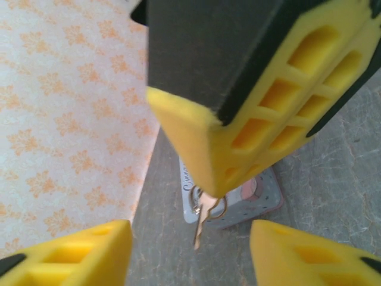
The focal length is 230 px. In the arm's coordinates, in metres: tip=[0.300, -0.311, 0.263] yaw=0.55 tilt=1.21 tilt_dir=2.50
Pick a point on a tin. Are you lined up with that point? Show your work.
Tin: at (265, 199)
Going straight down, the gripper lands at: (364, 274)
Gap right in the picture ≈ -0.070 m
Gap up in the picture ≈ 0.087 m
Picture right, in the arm's axes = (cos(yaw), sin(yaw)) = (cos(0.55), sin(0.55)) = (0.853, 0.523)
Picture up, in the arm's axes = (-sin(yaw), cos(yaw)) = (-0.523, 0.853)
Move = gap right × picture right + gap up × picture up = -0.070 × (0.853, 0.523) + 0.087 × (-0.523, 0.853) = (-0.105, 0.038) m
Goal = tip + move = (0.300, -0.311) + (-0.105, 0.038) = (0.195, -0.273) m
Distance to move = √((-0.105)² + 0.038²) = 0.112 m
Lined up (within 0.02 m)? 0.112 ≥ 0.02, so no
